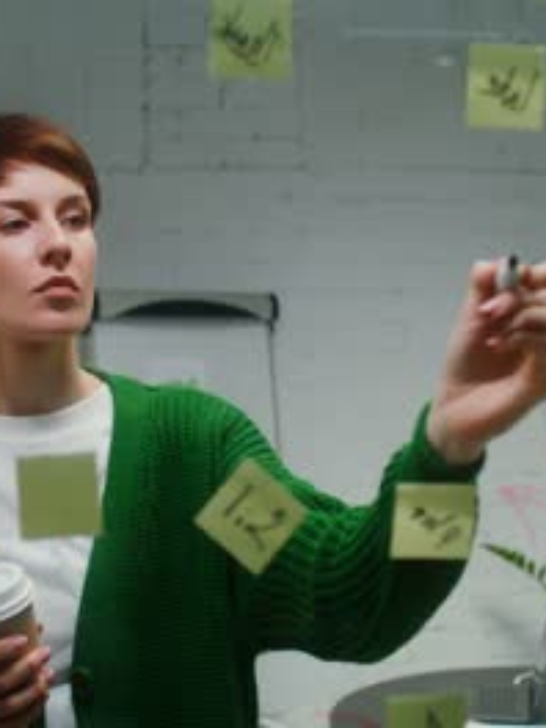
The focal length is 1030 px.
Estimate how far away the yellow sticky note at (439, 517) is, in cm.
60.8
